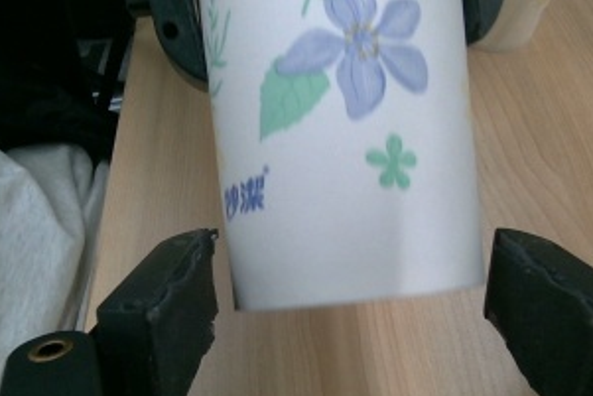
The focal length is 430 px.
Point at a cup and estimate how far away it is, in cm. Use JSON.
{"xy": [339, 71], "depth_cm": 9.7}
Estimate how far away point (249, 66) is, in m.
0.103
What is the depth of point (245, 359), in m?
0.197
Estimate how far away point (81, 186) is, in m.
0.270
